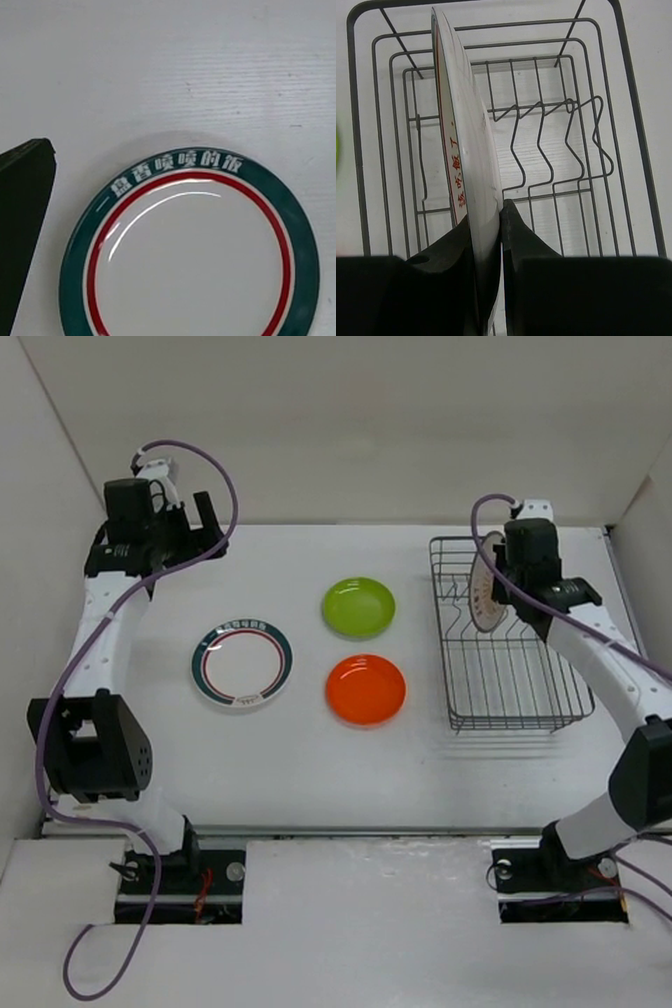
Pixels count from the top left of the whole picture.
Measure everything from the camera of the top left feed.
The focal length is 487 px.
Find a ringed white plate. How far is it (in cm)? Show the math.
Position in the image: (189, 269)
Edge pixels: (61, 267), (319, 267)
Span in the image = 319 - 61 = 258 px
Actual span ≈ 19.6 cm
Distance from the camera = focal length · actual span / span in the image = 487 · 19.6 / 258 = 37.0 cm
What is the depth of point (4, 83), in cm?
35.7
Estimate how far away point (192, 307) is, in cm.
36.7
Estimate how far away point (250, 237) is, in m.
0.38
